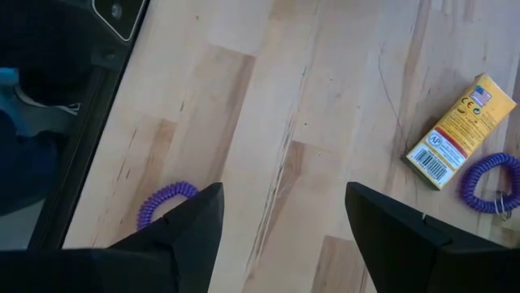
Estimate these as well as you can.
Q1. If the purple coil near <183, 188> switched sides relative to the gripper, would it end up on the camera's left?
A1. no

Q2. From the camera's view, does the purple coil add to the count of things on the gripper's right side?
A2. no

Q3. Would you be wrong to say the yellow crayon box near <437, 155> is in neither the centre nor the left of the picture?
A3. no

